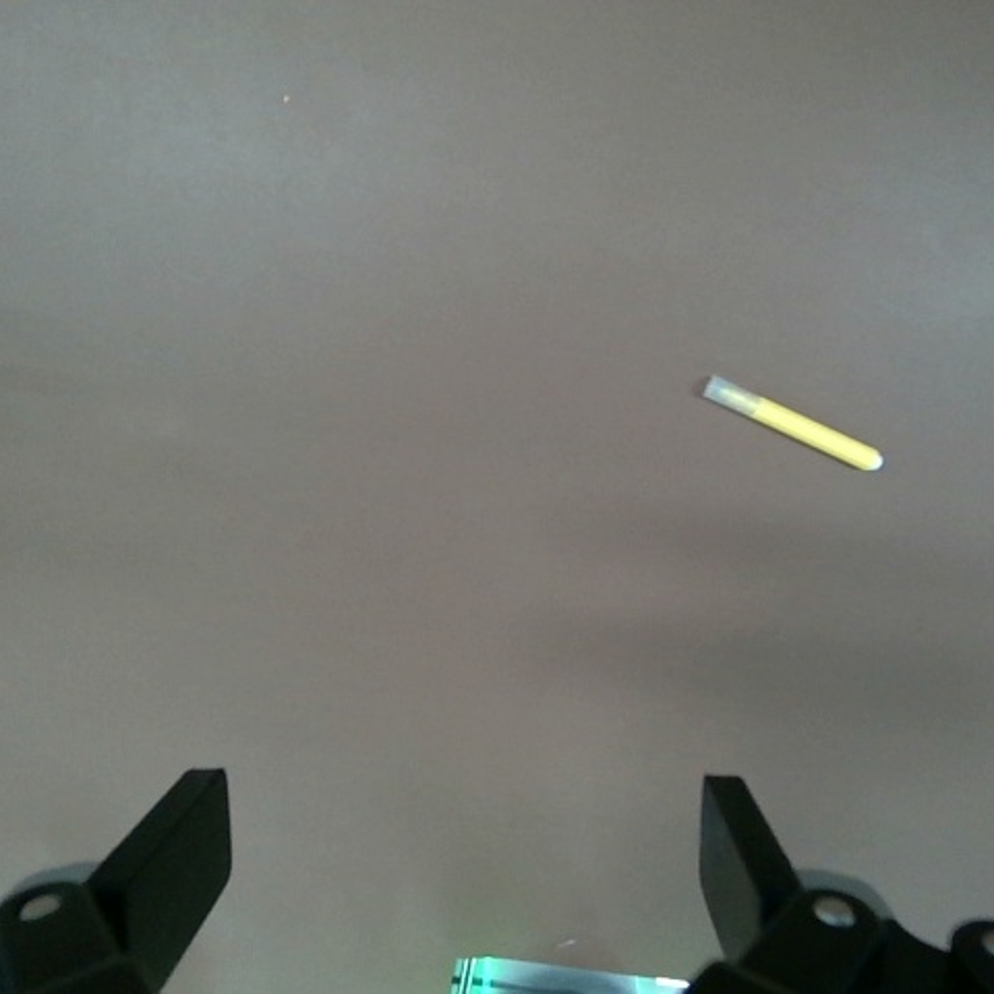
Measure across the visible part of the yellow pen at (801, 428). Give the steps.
Actual size ~ 13.5 cm
Opposite edges: (706, 384), (881, 465)
Size in the image = sqrt((881 - 706)**2 + (465 - 384)**2) = 193 px
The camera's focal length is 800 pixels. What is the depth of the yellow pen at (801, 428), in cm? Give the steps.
Depth = focal length * actual size / size in the image = 800 * 13.5 / 193 = 56.0 cm
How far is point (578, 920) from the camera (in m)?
0.652
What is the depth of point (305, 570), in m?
0.576
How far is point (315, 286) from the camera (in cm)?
52.7
